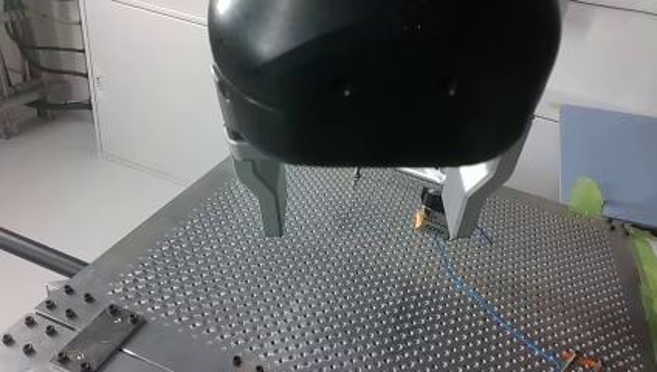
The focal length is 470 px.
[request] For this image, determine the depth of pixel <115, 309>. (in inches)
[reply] 23.2 inches
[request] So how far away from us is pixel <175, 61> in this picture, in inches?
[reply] 67.0 inches
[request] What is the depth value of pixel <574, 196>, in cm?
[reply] 108.1 centimetres
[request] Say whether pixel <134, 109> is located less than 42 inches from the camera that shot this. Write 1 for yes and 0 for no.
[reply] 0
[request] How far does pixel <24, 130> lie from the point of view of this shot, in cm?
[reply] 214.6 centimetres
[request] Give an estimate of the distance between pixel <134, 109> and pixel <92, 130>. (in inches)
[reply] 20.0 inches
